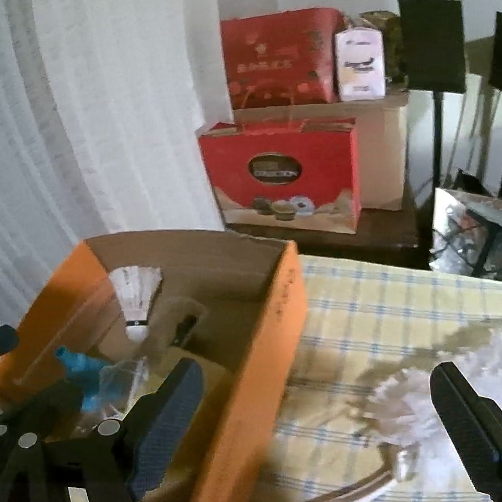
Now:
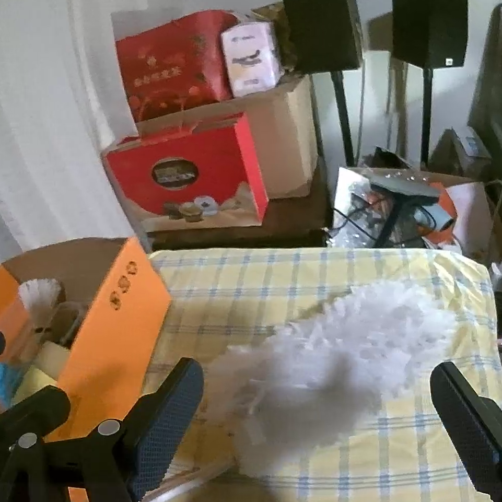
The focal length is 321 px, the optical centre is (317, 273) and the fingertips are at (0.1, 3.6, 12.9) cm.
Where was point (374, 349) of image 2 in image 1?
out of view
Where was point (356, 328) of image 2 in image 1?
out of view
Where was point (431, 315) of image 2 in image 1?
out of view
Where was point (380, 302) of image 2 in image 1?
out of view
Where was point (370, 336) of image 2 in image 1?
out of view
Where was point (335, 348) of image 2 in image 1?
out of view
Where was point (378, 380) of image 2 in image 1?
out of view
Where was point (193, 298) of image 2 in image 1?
[331, 309]
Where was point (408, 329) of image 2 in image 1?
out of view
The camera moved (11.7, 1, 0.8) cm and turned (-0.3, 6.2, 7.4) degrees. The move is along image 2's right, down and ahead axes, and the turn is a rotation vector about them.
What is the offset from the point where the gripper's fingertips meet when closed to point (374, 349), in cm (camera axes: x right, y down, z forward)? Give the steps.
Match in image 1: out of view, so can't triangulate
Depth by eye ≈ 21.3 cm
Right of the camera ≈ 3.9 cm
Down from the camera ≈ 5.2 cm
Offset = (right, down, depth) − fingertips = (3.9, 5.2, 21.3) − (0.1, 3.6, 12.9) = (3.8, 1.6, 8.4) cm
Between the fingers? no
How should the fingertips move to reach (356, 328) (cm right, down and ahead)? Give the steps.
Match in image 1: out of view, so can't triangulate
Depth by eye ≈ 21.9 cm
Right of the camera = (x − centre x) × depth / focal length = (356 − 317) × 21.9 / 321 = 2.7 cm
Down from the camera = (y − centre y) × depth / focal length = (328 − 273) × 21.9 / 321 = 3.8 cm
Offset = (right, down, depth) − fingertips = (2.7, 3.8, 21.9) − (0.1, 3.6, 12.9) = (2.6, 0.2, 9.0) cm
Between the fingers? no
